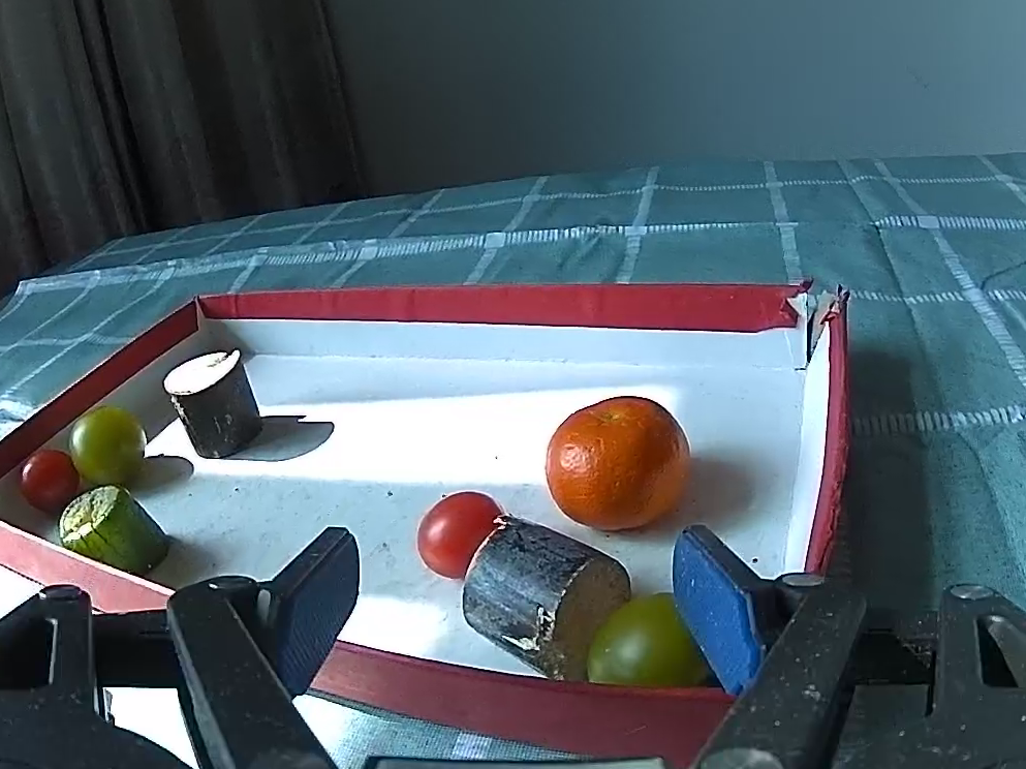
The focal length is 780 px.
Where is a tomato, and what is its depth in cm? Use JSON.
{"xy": [453, 529], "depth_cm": 22.1}
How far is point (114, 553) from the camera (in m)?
0.232
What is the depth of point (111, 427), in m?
0.293
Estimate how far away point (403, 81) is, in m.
1.277
